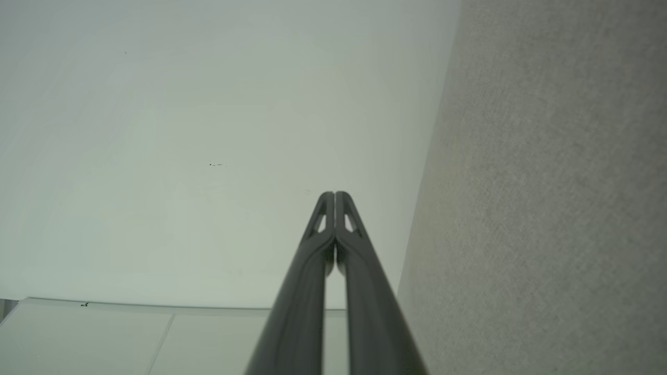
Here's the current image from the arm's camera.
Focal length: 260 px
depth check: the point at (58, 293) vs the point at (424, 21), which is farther point at (58, 293)
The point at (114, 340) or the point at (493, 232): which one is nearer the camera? point at (493, 232)
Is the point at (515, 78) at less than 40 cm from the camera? Yes
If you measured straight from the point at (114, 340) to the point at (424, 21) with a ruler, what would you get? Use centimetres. 128.3
